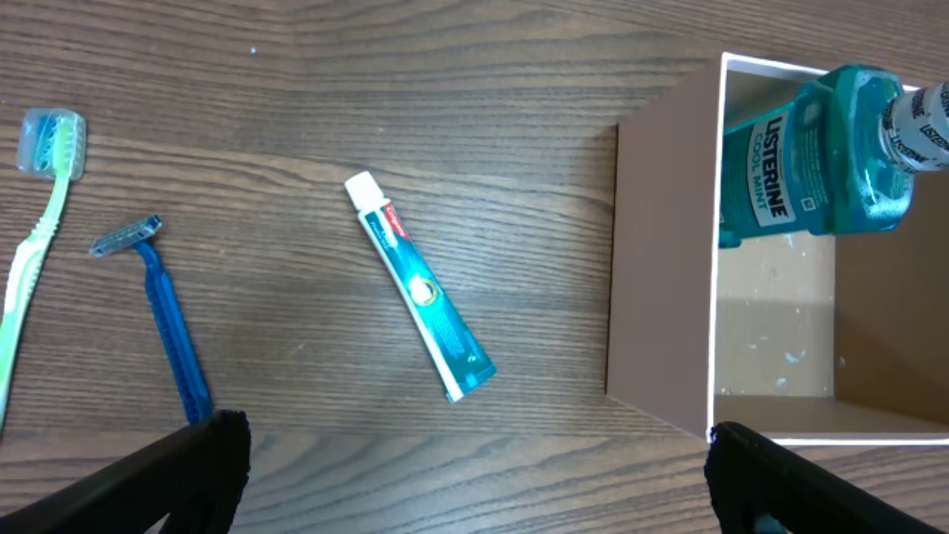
<question>Is it wrong to say the blue mouthwash bottle at (822, 157) isn't to the left of the toothpaste tube?</question>
<answer>No.</answer>
<question>If a wiper moved rightward across the whole photo, which would it pass later, the blue mouthwash bottle at (822, 157) or the toothpaste tube?</question>
<answer>The blue mouthwash bottle.</answer>
